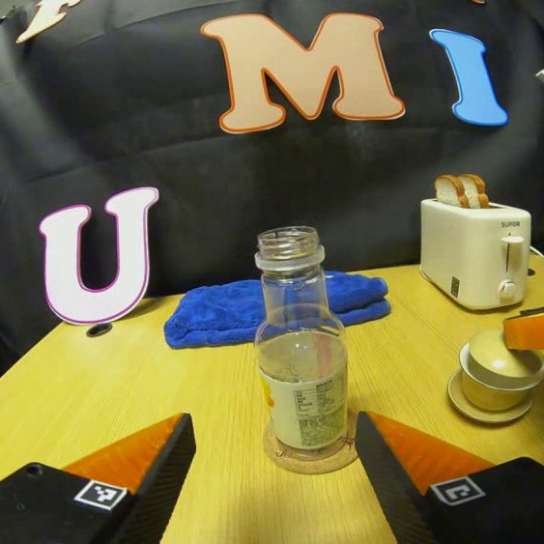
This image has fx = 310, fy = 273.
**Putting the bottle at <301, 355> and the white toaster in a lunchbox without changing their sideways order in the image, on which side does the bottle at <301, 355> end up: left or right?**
left

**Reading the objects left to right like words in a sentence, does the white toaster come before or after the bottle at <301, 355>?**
after

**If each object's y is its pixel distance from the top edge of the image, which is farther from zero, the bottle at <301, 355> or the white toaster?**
the bottle

